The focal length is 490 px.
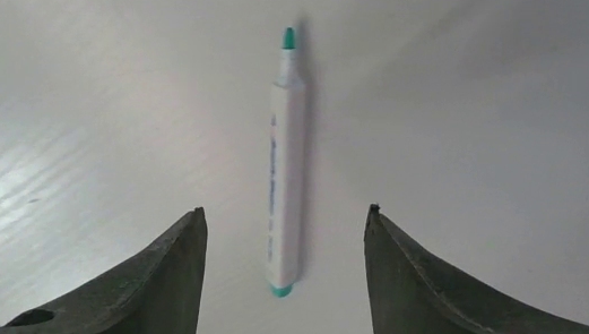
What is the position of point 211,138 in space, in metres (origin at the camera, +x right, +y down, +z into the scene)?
(-0.034, -0.012, 0.198)

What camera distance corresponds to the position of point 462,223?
0.20 metres

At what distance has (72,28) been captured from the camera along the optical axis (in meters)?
0.19

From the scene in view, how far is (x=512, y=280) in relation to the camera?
0.673 ft

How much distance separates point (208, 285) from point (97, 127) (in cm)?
8.7

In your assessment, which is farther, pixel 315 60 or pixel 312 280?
pixel 312 280

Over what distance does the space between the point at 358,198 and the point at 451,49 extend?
6.8 cm

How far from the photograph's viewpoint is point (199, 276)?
0.431 feet

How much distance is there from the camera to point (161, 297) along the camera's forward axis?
90mm

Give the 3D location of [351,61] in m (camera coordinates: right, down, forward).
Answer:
(0.021, -0.039, 0.179)

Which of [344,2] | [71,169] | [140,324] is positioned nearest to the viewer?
[140,324]

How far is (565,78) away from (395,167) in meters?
0.07

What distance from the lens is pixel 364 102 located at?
0.18 m

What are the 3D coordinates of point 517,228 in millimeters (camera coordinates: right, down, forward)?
(90, 24, 196)

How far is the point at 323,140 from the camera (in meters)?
0.19

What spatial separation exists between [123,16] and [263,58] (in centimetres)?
5.6

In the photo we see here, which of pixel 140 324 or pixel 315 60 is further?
pixel 315 60

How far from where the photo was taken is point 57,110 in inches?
7.94

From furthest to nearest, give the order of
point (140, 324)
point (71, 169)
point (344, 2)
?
1. point (71, 169)
2. point (344, 2)
3. point (140, 324)

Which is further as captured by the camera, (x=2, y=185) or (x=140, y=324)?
(x=2, y=185)

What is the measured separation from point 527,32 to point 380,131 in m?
0.06

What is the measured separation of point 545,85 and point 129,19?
0.15m

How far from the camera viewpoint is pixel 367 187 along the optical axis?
19.8 centimetres
